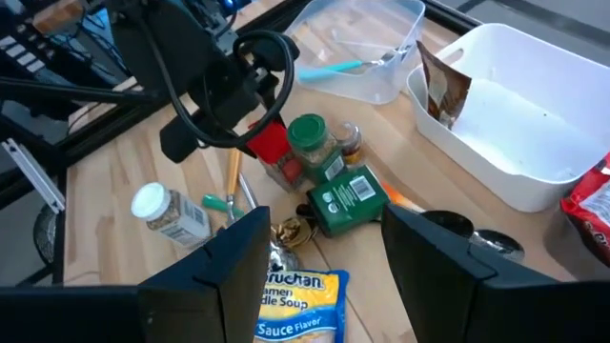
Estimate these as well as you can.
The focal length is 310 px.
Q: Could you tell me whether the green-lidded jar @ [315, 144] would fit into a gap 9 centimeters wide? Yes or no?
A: yes
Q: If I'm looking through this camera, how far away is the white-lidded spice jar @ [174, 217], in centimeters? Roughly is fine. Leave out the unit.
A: 37
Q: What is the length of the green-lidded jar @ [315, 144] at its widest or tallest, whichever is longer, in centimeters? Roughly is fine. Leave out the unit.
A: 8
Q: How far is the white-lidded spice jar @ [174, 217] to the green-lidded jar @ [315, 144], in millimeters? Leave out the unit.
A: 188
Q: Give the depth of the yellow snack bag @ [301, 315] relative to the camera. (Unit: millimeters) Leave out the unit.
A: 298
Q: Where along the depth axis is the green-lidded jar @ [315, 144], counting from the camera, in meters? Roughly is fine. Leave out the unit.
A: 0.32
